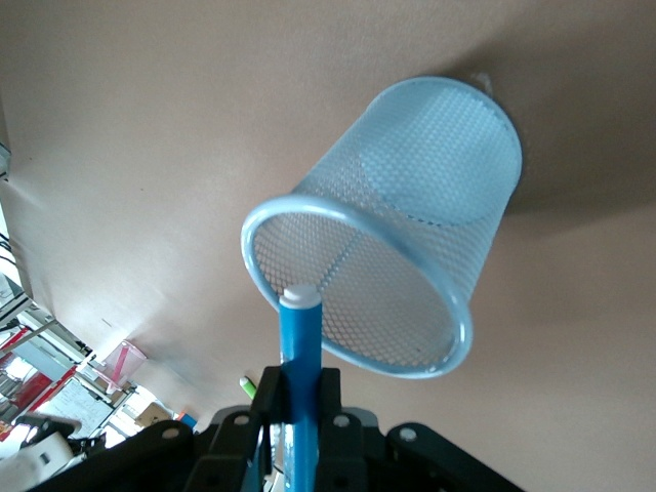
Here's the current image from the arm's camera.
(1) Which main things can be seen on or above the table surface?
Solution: Mesh holder, blue marker, black gripper
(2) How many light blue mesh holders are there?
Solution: There is one light blue mesh holder.
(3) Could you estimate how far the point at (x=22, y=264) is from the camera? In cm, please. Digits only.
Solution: 108.4
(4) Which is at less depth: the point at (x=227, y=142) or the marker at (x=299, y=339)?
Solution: marker at (x=299, y=339)
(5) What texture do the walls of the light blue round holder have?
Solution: Mesh
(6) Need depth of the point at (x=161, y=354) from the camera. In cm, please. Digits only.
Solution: 93.0
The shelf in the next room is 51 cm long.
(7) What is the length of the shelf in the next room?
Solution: The shelf in the next room is 51 cm long.
